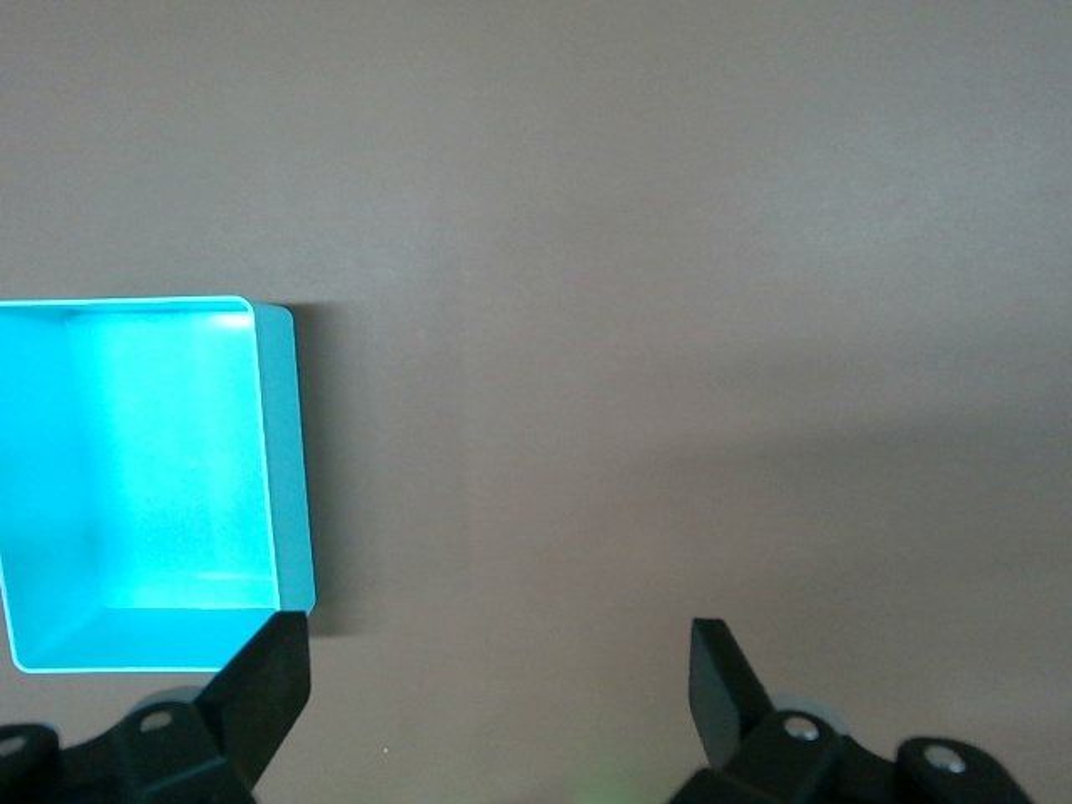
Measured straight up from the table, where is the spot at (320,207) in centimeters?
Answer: 0.0 centimeters
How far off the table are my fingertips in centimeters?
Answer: 45.4 centimeters
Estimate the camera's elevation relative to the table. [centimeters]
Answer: 60.6 centimeters
